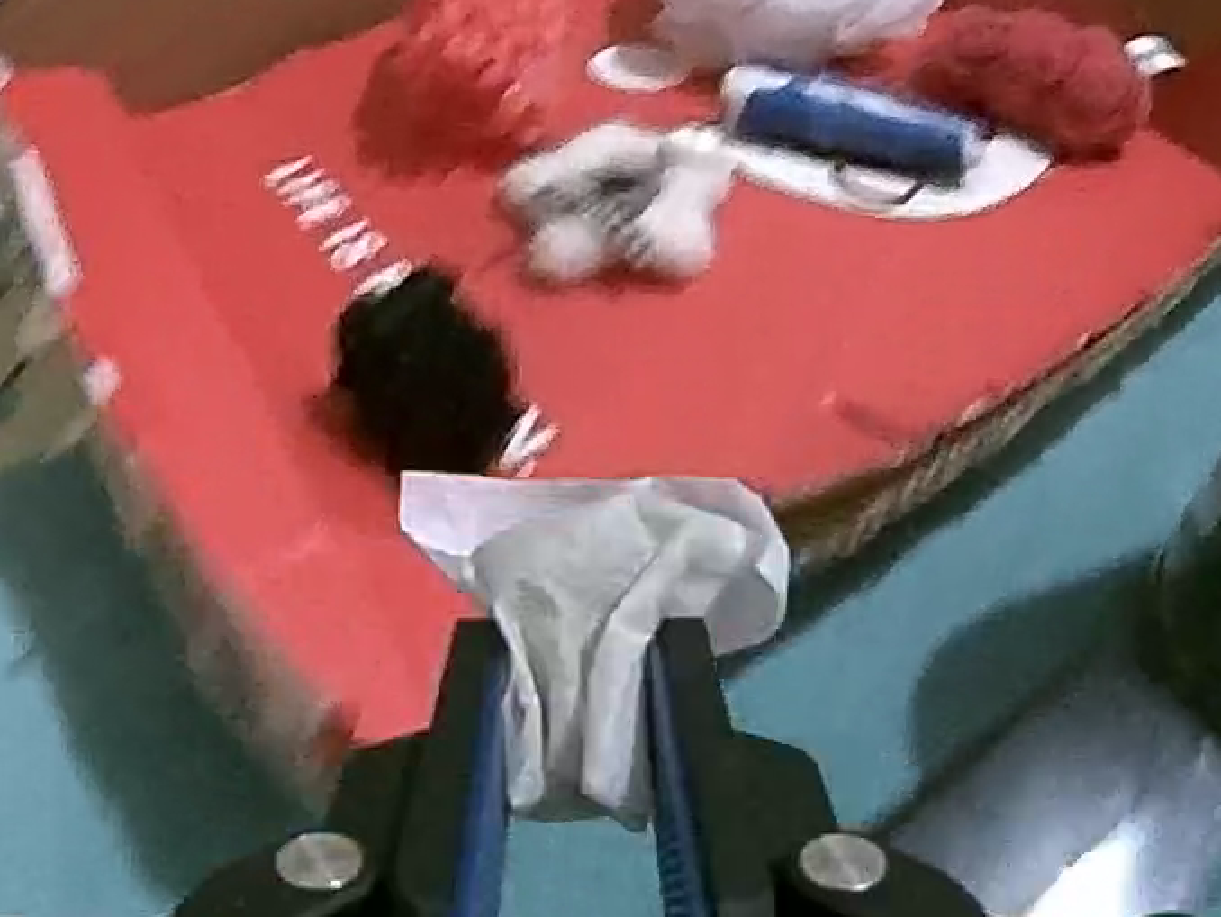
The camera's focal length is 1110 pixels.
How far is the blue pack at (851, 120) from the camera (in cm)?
33.1
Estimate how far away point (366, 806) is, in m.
0.09
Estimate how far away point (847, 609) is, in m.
0.22
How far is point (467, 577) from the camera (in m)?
0.13
